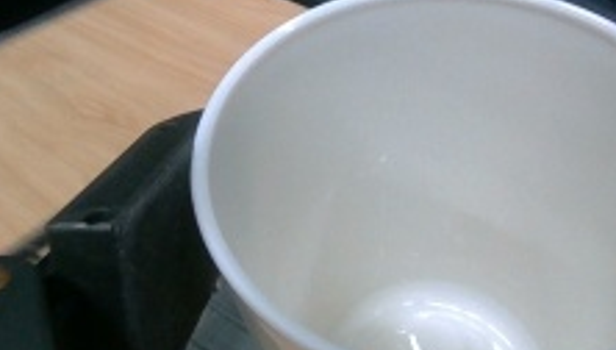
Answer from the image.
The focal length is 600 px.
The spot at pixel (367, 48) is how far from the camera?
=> 104 mm
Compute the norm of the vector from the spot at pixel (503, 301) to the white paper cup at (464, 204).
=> 29 mm
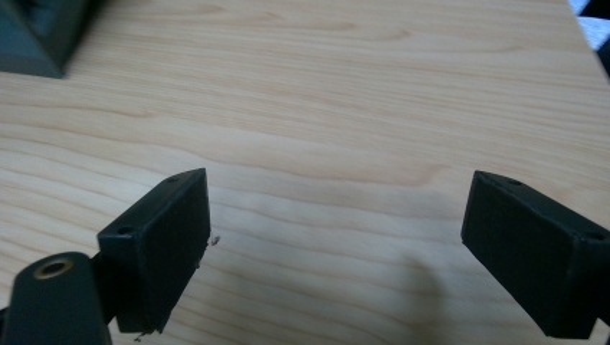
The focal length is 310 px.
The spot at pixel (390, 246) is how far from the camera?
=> 115 mm
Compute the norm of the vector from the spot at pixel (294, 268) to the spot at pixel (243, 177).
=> 43 mm
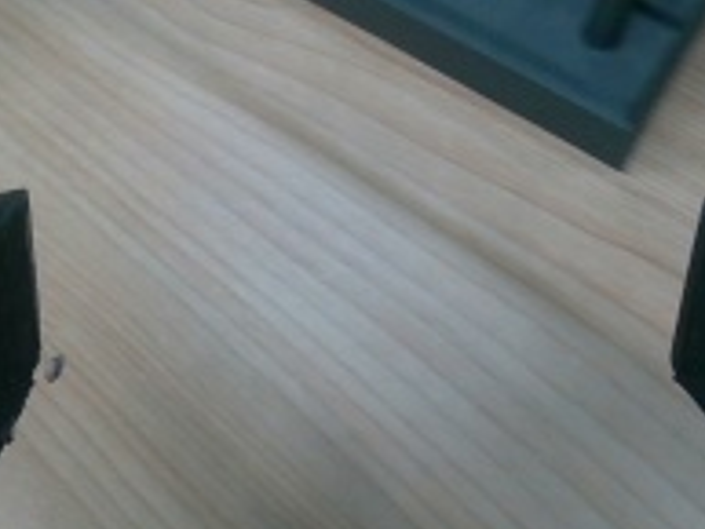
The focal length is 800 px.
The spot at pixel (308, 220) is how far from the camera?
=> 179 mm
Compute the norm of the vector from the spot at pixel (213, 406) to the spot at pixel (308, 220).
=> 48 mm
